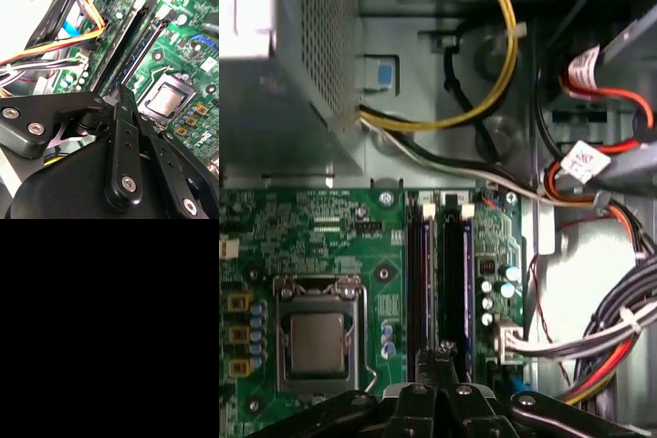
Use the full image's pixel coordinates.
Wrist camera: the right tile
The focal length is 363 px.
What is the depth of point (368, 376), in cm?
20.5
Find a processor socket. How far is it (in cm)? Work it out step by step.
Position in the image: (319, 343)
Edge pixels: (317, 313), (317, 376)
Apparent size = 376 − 313 = 63 px
True size ≈ 3.5 cm
Distance = focal length × true size / apparent size = 363 × 3.5 / 63 = 20.2 cm
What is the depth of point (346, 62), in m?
0.155
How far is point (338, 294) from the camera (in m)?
0.205
